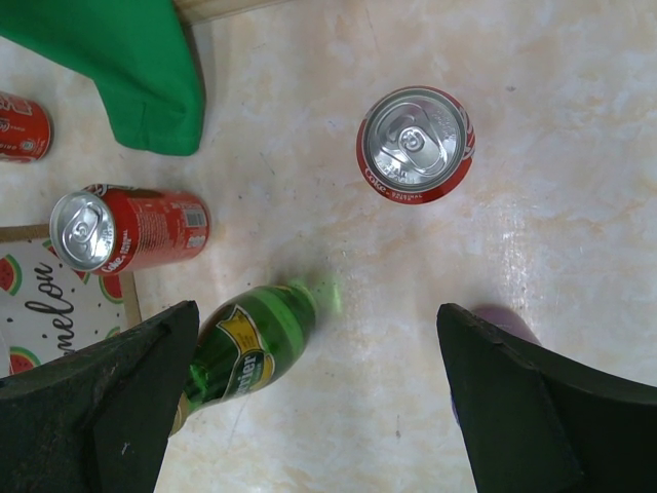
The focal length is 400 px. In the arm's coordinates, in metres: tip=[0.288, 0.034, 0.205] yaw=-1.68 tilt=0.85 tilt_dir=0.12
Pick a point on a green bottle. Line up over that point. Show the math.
Green bottle: pixel (241, 349)
Going straight down, the gripper lands at: (380, 262)
Offset right in the image ≈ -0.068 m
Offset up in the image ≈ -0.045 m
Image right, in the arm's axes = (cos(yaw), sin(yaw)) = (cos(-1.68), sin(-1.68)) = (-0.109, -0.994)
Image up, in the arm's axes = (-sin(yaw), cos(yaw)) = (0.994, -0.109)
Move = offset right · image right + offset up · image up = -0.068 · (-0.109, -0.994) + (-0.045) · (0.994, -0.109) = (-0.037, 0.072) m
Target = tip + move = (0.288, 0.034) + (-0.037, 0.072) = (0.251, 0.106) m
Length of the move = √((-0.037)² + 0.072²) = 0.081 m
Lined up already (within 0.02 m)? 0.081 ≥ 0.02, so no
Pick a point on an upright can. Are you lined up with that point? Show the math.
Upright can: pixel (416, 144)
Going straight down, the gripper lands at: (380, 262)
Offset right in the image ≈ 0.031 m
Offset up in the image ≈ 0.072 m
Image right, in the arm's axes = (cos(yaw), sin(yaw)) = (cos(-1.68), sin(-1.68)) = (-0.109, -0.994)
Image up, in the arm's axes = (-sin(yaw), cos(yaw)) = (0.994, -0.109)
Move = offset right · image right + offset up · image up = 0.031 · (-0.109, -0.994) + 0.072 · (0.994, -0.109) = (0.068, -0.039) m
Target = tip + move = (0.288, 0.034) + (0.068, -0.039) = (0.356, -0.005) m
Length of the move = √(0.068² + (-0.039)²) = 0.078 m
Lined up (within 0.02 m)? 0.078 ≥ 0.02, so no
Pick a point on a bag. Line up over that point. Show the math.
Bag: pixel (41, 298)
Going straight down, the gripper lands at: (380, 262)
Offset right in the image ≈ -0.245 m
Offset up in the image ≈ -0.026 m
Image right, in the arm's axes = (cos(yaw), sin(yaw)) = (cos(-1.68), sin(-1.68)) = (-0.109, -0.994)
Image up, in the arm's axes = (-sin(yaw), cos(yaw)) = (0.994, -0.109)
Move = offset right · image right + offset up · image up = -0.245 · (-0.109, -0.994) + (-0.026) · (0.994, -0.109) = (0.001, 0.246) m
Target = tip + move = (0.288, 0.034) + (0.001, 0.246) = (0.289, 0.280) m
Length of the move = √(0.001² + 0.246²) = 0.246 m
Lined up already (within 0.02 m)? 0.246 ≥ 0.02, so no
